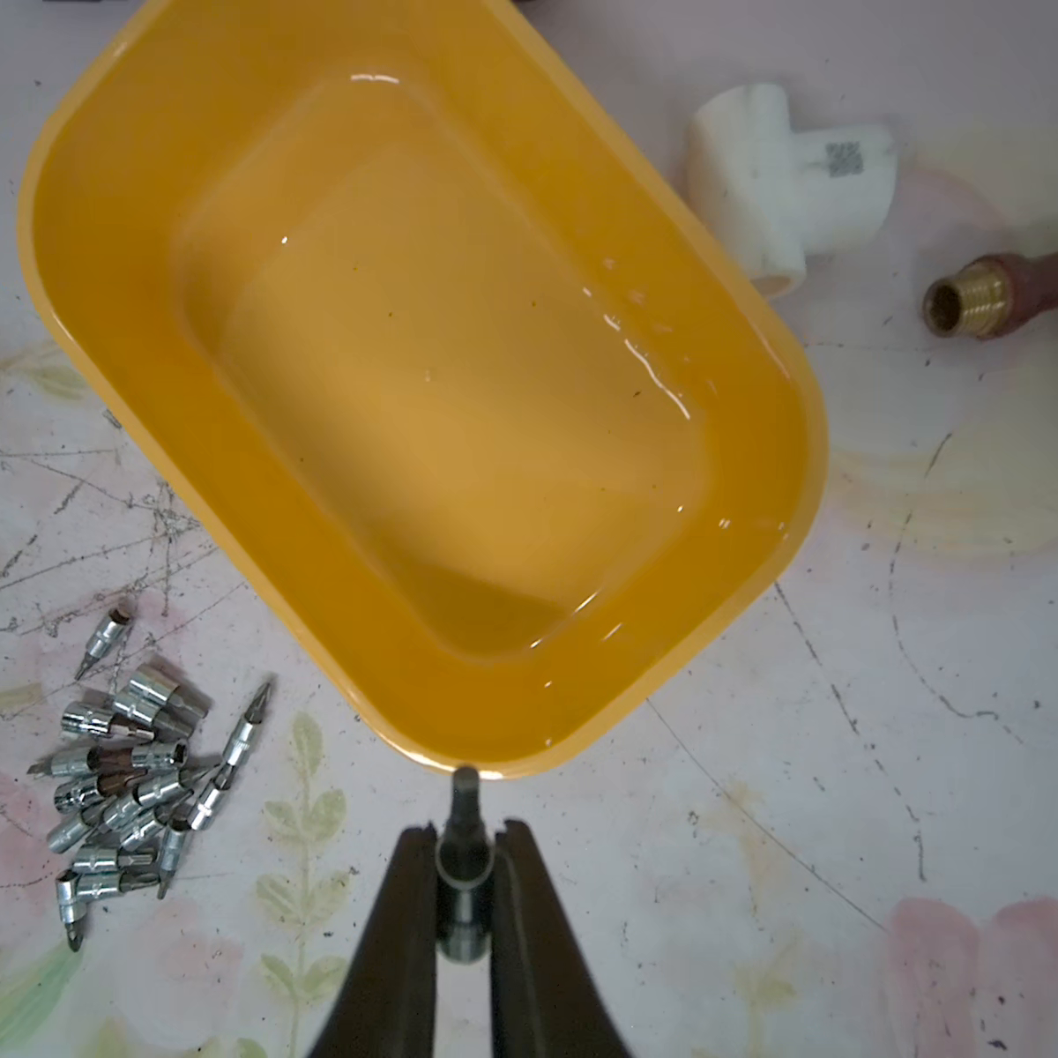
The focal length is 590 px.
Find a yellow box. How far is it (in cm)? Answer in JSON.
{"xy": [462, 387], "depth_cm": 23.9}
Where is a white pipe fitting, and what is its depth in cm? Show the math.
Position in the image: (792, 196)
Endpoints: (726, 92), (854, 247)
Apparent size = √((854 - 726)² + (247 - 92)²) = 201 px
Actual size ≈ 6.6 cm
Depth = focal length · actual size / apparent size = 590 · 6.6 / 201 = 19.4 cm
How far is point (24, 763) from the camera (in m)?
0.26
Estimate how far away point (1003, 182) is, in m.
0.22
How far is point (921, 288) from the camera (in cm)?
22.6
